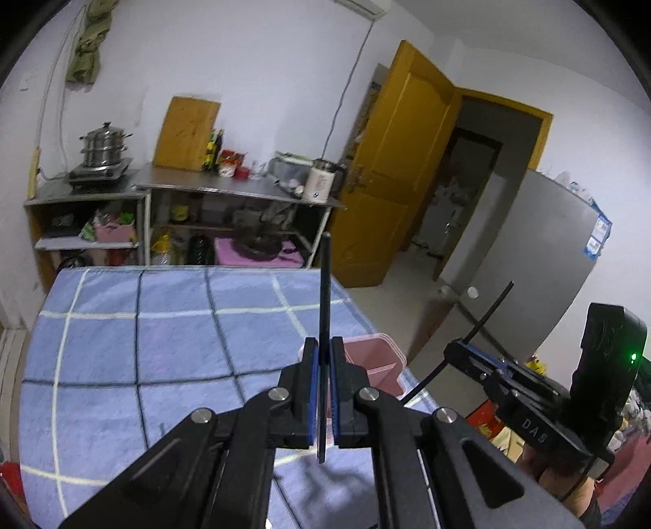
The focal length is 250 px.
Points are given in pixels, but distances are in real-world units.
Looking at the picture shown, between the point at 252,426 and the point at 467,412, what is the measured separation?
1.419 meters

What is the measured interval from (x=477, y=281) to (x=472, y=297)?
7.9cm

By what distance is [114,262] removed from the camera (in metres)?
1.044

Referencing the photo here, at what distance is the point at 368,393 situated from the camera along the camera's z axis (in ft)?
0.258

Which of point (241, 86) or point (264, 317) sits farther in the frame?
point (241, 86)

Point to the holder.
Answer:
[374, 363]

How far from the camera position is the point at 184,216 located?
4.282ft

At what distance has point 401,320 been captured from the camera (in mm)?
1996

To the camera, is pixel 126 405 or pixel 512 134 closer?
pixel 126 405

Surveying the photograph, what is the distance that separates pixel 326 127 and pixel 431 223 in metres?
2.626

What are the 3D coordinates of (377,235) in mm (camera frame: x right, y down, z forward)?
(437, -343, 1910)

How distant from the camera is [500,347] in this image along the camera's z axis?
0.909 meters

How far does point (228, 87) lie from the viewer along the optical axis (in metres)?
1.078

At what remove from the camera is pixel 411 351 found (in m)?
1.689

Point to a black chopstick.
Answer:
(323,293)

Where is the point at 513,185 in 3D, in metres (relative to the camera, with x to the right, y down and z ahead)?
(2.119, -1.042, 2.018)

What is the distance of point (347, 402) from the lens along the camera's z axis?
0.254ft

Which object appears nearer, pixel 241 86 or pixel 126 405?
pixel 126 405

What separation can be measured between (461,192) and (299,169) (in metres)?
3.135
